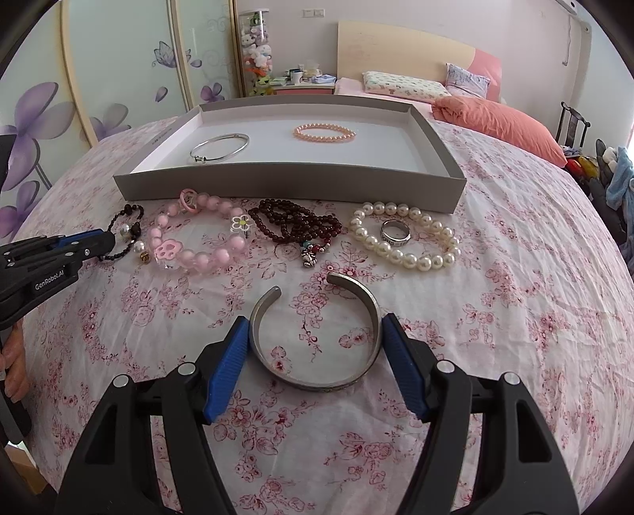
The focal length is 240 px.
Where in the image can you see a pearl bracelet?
(412,260)

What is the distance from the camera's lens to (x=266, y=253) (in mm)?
156

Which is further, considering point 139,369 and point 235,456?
point 139,369

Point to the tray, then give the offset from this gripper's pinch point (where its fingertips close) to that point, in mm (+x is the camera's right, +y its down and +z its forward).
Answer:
[277,182], offset (-30, -92, 45)

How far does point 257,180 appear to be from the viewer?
0.174 meters

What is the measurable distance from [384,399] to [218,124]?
0.385m

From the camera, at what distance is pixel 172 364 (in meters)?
0.109

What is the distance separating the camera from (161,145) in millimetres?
245

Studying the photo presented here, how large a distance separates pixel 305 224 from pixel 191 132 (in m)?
0.284

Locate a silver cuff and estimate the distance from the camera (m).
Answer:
(317, 384), 0.100 m

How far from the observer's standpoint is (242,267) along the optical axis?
0.150m

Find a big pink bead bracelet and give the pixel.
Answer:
(222, 206)

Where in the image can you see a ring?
(395, 234)

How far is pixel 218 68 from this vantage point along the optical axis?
1.373 metres

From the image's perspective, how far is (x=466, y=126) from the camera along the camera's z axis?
799mm

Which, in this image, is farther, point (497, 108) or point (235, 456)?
point (497, 108)

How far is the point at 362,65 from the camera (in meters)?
1.528

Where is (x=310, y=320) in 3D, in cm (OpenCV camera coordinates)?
(-0.3, 3.4, 12.7)

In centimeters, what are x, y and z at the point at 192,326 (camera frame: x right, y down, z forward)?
(-7.1, 4.0, 12.3)

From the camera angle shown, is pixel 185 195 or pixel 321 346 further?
pixel 185 195

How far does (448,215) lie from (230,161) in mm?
216

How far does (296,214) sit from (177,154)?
215 mm
